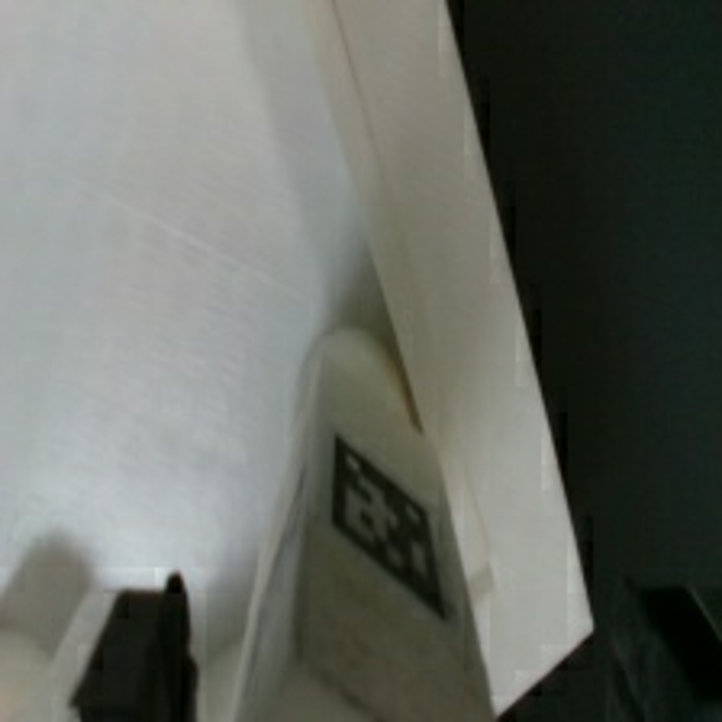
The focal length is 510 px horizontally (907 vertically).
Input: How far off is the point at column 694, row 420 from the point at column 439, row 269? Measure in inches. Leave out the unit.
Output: 3.6
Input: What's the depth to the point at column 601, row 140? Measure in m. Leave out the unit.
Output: 0.137
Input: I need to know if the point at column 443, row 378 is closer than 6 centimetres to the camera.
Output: no
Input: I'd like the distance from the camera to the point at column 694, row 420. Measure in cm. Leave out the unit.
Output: 15.2
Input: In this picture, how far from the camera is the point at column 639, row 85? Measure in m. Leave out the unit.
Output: 0.135
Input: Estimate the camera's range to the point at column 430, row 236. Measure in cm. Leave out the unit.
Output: 11.2
